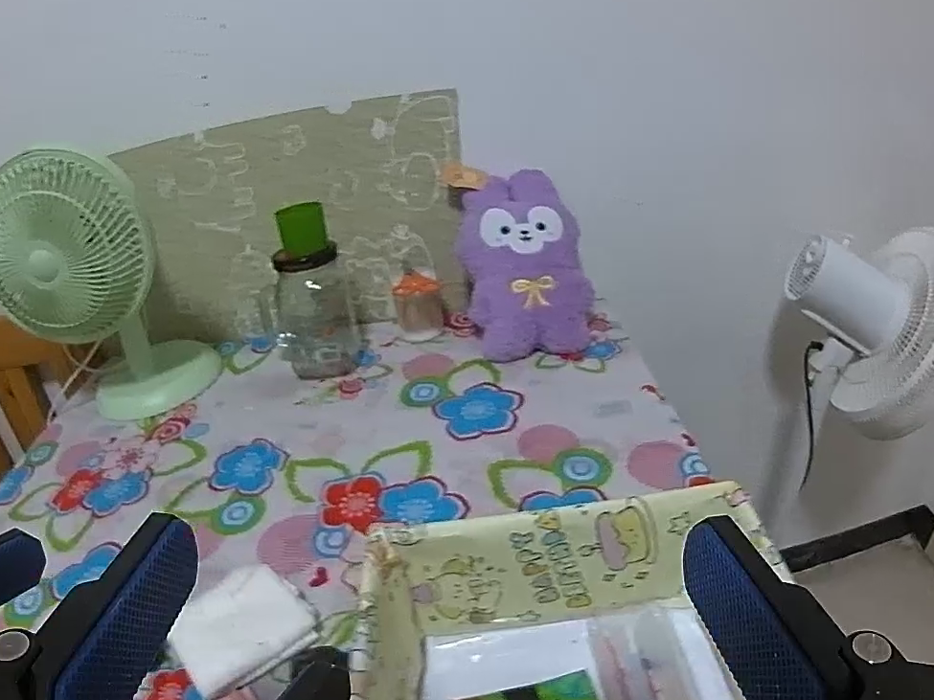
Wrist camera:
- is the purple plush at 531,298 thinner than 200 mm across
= Yes.
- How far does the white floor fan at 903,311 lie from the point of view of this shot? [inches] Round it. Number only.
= 22
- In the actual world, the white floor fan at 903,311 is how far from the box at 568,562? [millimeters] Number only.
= 593
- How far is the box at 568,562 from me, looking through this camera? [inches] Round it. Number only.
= 12
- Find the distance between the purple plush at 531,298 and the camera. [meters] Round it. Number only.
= 0.61
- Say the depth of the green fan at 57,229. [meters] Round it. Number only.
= 0.47
